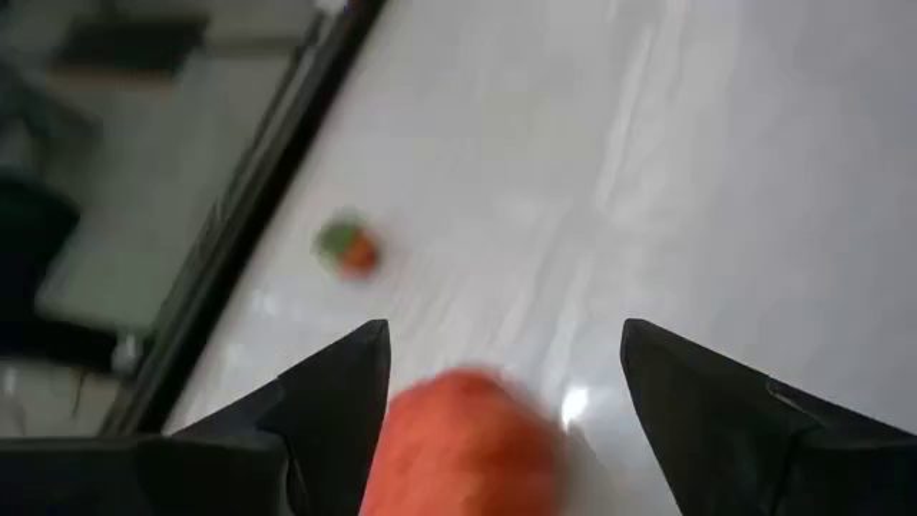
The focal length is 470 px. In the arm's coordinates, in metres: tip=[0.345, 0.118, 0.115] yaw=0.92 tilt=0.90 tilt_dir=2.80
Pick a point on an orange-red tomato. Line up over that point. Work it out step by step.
Orange-red tomato: at (459, 445)
Going straight down, the gripper lands at: (582, 423)
Error right in the image ~ -0.037 m
Error up in the image ~ -0.014 m
Image right, in the arm's axes = (cos(yaw), sin(yaw)) = (cos(0.92), sin(0.92)) = (0.606, 0.796)
Image up, in the arm's axes = (-sin(yaw), cos(yaw)) = (-0.796, 0.606)
Move = error right * image right + error up * image up = -0.037 * (0.606, 0.796) + (-0.014) * (-0.796, 0.606) = (-0.011, -0.038) m
Target = tip + move = (0.345, 0.118) + (-0.011, -0.038) = (0.334, 0.080) m
Distance to move = sqrt((-0.011)**2 + (-0.038)**2) = 0.040 m
Lined up before the move (within 0.02 m)? 0.040 >= 0.02, so no
